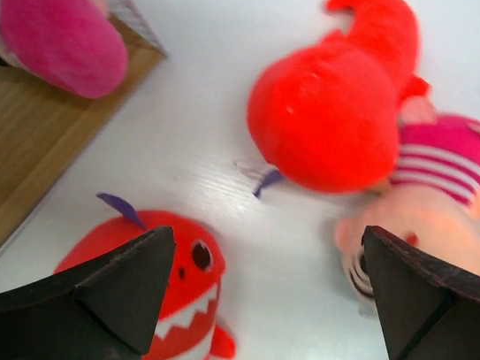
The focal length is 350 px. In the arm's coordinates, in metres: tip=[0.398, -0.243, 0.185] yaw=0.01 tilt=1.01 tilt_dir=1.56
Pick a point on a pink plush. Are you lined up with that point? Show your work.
Pink plush: pixel (58, 31)
Going straight down, the gripper lands at: (267, 235)
Offset right in the picture: about -0.130 m
Offset up in the picture: about 0.124 m
Picture right, in the arm's axes = (cos(yaw), sin(yaw)) = (cos(0.01), sin(0.01)) = (1.000, 0.010)
Picture up, in the arm's axes = (-sin(yaw), cos(yaw)) = (-0.010, 1.000)
Move = offset right * picture right + offset up * picture up = -0.130 * (1.000, 0.010) + 0.124 * (-0.010, 1.000) = (-0.131, 0.123) m
Target = tip + move = (0.398, -0.243) + (-0.131, 0.123) = (0.267, -0.120) m
Distance to move = sqrt((-0.131)^2 + 0.123^2) = 0.180 m
Lined up (within 0.02 m)? 0.180 >= 0.02, so no
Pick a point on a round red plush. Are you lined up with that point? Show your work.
Round red plush: pixel (328, 124)
Going straight down, the gripper lands at: (267, 235)
Offset right in the picture: about 0.041 m
Offset up in the picture: about 0.074 m
Picture right, in the arm's axes = (cos(yaw), sin(yaw)) = (cos(0.01), sin(0.01)) = (1.000, 0.010)
Picture up, in the arm's axes = (-sin(yaw), cos(yaw)) = (-0.010, 1.000)
Move = offset right * picture right + offset up * picture up = 0.041 * (1.000, 0.010) + 0.074 * (-0.010, 1.000) = (0.040, 0.074) m
Target = tip + move = (0.398, -0.243) + (0.040, 0.074) = (0.438, -0.169) m
Distance to move = sqrt(0.040^2 + 0.074^2) = 0.084 m
Lined up (within 0.02 m)? 0.084 >= 0.02, so no
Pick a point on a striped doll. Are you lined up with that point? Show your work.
Striped doll: pixel (438, 200)
Going straight down, the gripper lands at: (267, 235)
Offset right in the picture: about 0.120 m
Offset up in the picture: about 0.024 m
Picture right, in the arm's axes = (cos(yaw), sin(yaw)) = (cos(0.01), sin(0.01)) = (1.000, 0.010)
Picture up, in the arm's axes = (-sin(yaw), cos(yaw)) = (-0.010, 1.000)
Move = offset right * picture right + offset up * picture up = 0.120 * (1.000, 0.010) + 0.024 * (-0.010, 1.000) = (0.120, 0.025) m
Target = tip + move = (0.398, -0.243) + (0.120, 0.025) = (0.518, -0.218) m
Distance to move = sqrt(0.120^2 + 0.025^2) = 0.123 m
Lined up (within 0.02 m)? 0.123 >= 0.02, so no
